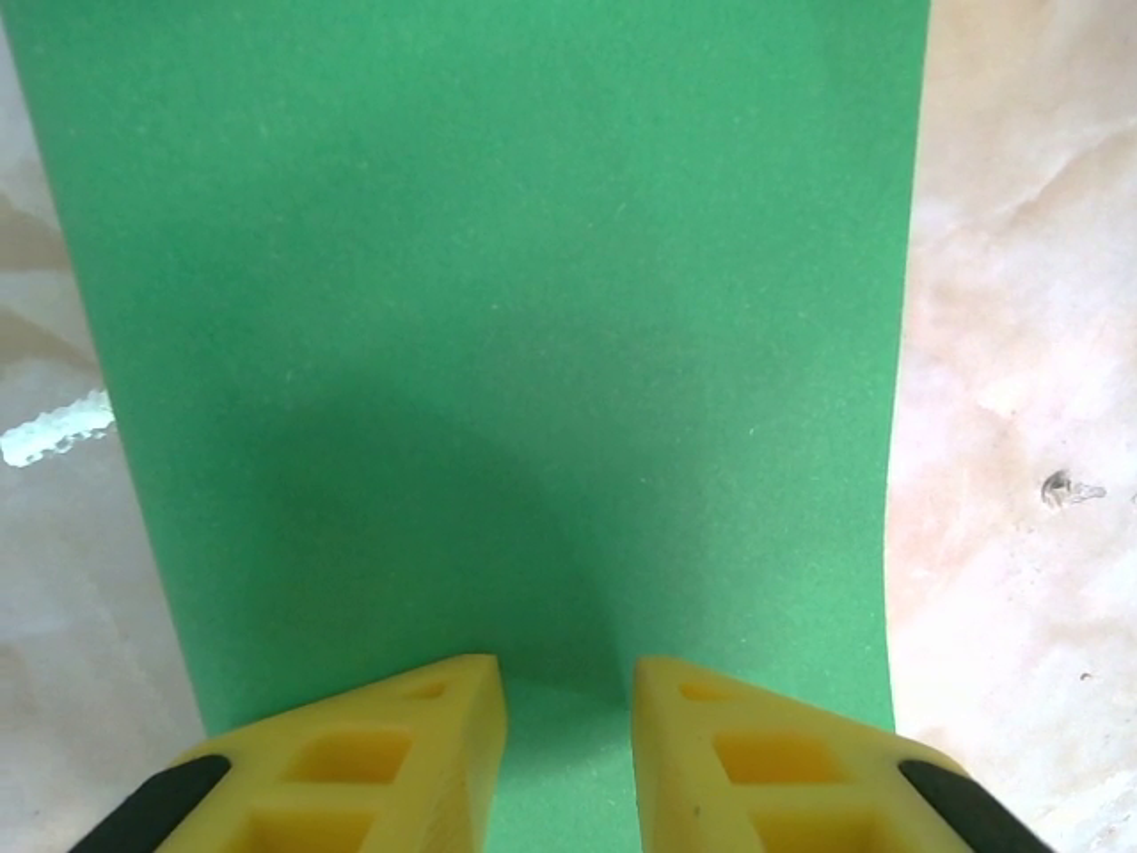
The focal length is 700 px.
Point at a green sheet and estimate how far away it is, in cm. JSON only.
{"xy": [494, 302], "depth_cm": 8.1}
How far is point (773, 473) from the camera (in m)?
0.095
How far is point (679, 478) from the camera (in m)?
0.092
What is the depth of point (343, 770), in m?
0.073
